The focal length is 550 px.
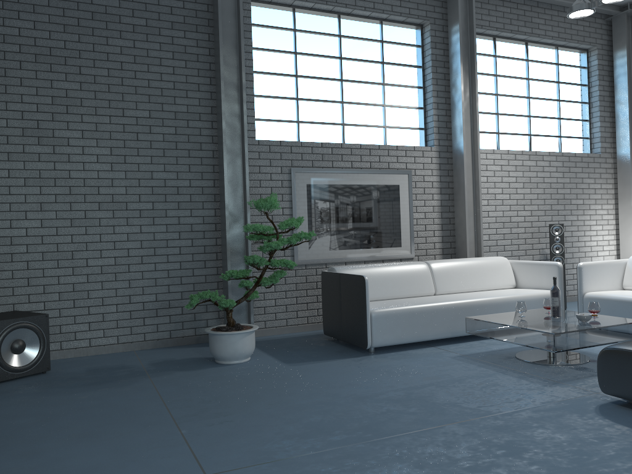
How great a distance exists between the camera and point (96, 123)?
4.96 m

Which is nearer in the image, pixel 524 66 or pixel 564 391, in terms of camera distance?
pixel 564 391

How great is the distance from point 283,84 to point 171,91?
1261 millimetres

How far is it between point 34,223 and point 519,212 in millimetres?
5516

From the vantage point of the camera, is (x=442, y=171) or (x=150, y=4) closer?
(x=150, y=4)

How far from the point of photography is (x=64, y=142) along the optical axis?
15.9 feet

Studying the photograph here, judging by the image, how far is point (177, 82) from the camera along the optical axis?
17.2ft

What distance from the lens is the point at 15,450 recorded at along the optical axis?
2678 mm

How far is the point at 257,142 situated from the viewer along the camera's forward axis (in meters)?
5.57

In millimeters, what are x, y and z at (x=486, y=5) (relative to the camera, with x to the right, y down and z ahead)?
(2122, -2881, 6805)

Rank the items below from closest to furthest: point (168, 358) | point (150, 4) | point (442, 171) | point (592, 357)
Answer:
point (592, 357)
point (168, 358)
point (150, 4)
point (442, 171)

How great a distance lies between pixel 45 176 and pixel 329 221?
9.07 ft

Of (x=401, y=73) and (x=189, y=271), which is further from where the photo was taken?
(x=401, y=73)

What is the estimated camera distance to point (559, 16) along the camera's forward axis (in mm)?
7304

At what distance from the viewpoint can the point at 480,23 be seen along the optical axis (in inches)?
266

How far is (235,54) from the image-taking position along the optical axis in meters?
5.27

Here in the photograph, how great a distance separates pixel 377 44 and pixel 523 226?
9.65 ft

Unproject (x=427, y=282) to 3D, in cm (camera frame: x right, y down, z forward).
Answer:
(110, 46, 543)

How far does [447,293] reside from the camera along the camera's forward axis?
5509 millimetres

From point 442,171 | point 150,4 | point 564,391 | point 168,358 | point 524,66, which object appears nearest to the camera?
point 564,391

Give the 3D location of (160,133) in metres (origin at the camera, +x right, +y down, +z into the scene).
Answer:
(-1.47, -0.98, 5.18)

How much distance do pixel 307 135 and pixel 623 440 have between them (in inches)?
170

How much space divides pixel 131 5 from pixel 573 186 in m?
5.85
